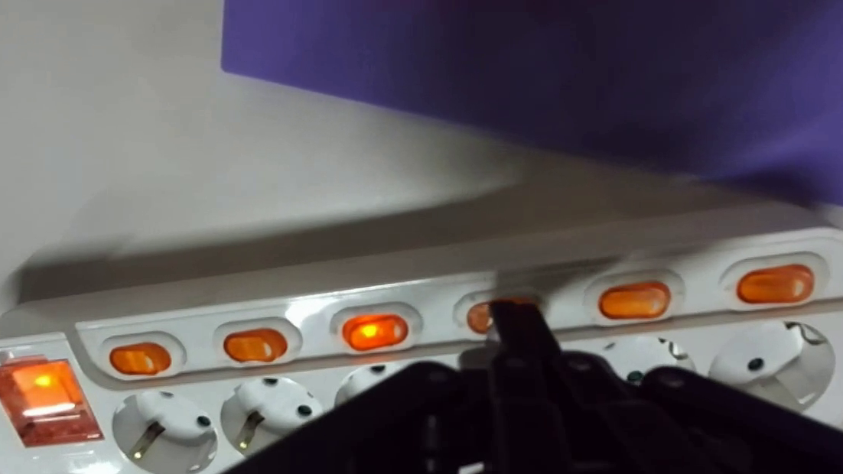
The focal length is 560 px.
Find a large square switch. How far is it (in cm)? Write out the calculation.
Location: (46, 400)
Opposite edges: (23, 357), (61, 443)
Span in the image = √((61 - 23)² + (443 - 357)²) = 94 px
Actual span ≈ 3.5 cm
Depth = focal length · actual span / span in the image = 560 · 3.5 / 94 = 20.9 cm
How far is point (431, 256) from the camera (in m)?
0.194
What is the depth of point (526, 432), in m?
0.095
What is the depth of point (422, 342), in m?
0.185
